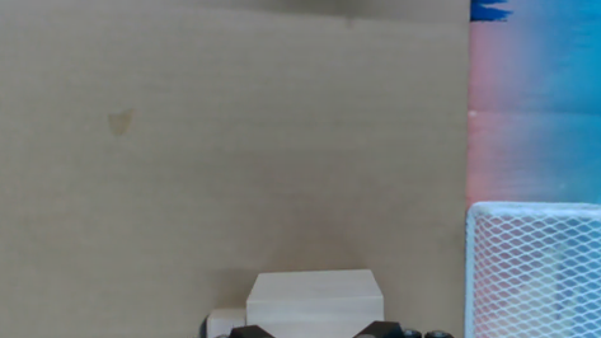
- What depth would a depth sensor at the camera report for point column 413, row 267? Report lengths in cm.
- The camera is separated from point column 413, row 267 by 31.4 centimeters.
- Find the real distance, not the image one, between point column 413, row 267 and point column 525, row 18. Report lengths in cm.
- The segment joining point column 413, row 267 and point column 525, row 18 has a length of 15.2 centimeters.
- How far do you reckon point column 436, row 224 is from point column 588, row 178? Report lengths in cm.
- The actual distance between point column 436, row 224 and point column 588, row 178 is close to 9.2 centimeters.
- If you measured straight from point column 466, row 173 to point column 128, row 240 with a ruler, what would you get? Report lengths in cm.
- distance from point column 466, row 173 to point column 128, row 240 is roughly 18.7 centimeters
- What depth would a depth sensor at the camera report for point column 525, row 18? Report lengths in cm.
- The distance between the camera and point column 525, row 18 comes out to 31.9 centimeters.
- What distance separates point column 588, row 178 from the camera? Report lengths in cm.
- Along the camera's viewing axis, point column 588, row 178 is 32.0 centimeters out.
